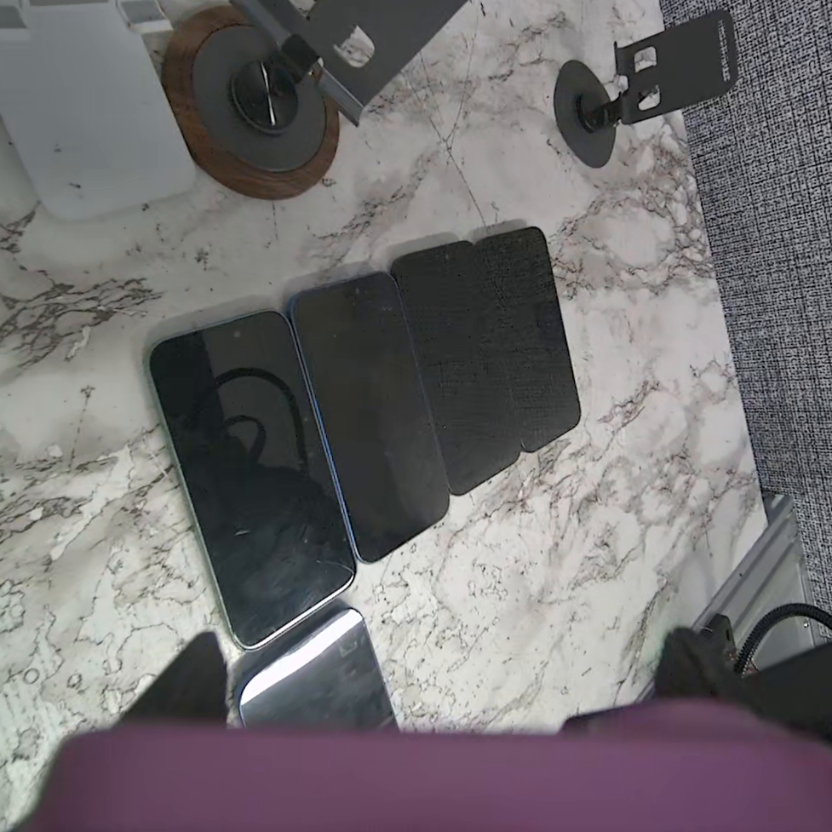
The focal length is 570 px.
Prompt: If the camera had to dodge the glossy black phone at (238, 412), which way should it dodge, left or right?
Response: right

Prompt: Reading the photo right to left like a line of Arabic text, do you come to the glossy black phone at (238, 412) after or before the photo's centre?
Response: after

